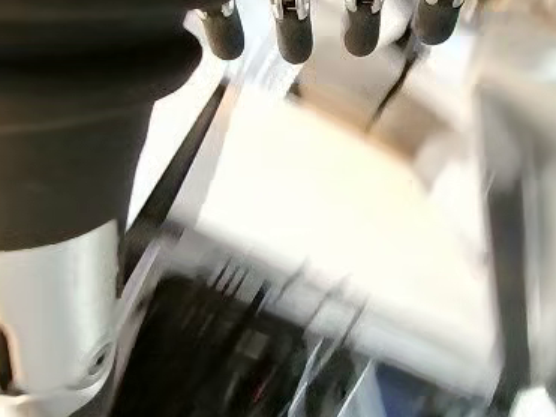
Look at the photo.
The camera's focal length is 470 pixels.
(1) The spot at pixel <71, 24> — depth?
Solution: about 5.7 cm
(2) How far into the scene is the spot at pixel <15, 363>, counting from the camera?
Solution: about 10.8 cm
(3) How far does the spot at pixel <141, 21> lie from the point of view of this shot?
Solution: about 6.3 cm
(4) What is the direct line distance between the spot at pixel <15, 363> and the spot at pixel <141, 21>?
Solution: about 8.4 cm
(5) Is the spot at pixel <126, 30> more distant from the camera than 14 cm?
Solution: no
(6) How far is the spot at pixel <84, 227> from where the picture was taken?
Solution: about 8.4 cm
